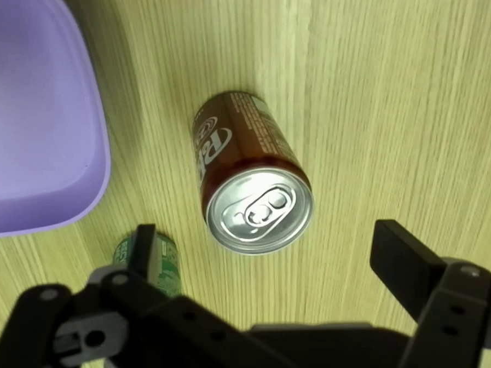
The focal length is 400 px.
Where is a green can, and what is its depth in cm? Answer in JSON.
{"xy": [170, 270], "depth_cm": 30.3}
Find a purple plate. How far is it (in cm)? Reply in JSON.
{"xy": [11, 126], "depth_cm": 27.6}
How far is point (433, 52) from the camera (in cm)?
26.4
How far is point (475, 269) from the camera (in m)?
0.112
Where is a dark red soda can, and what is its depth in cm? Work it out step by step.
Position in the image: (237, 131)
Opposite edges: (201, 198), (290, 147)
Apparent span = √((290 - 201)² + (198 - 147)²) = 103 px
Actual span ≈ 5.4 cm
Depth = focal length × actual span / apparent span = 400 × 5.4 / 103 = 21.0 cm
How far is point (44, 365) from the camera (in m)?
0.083
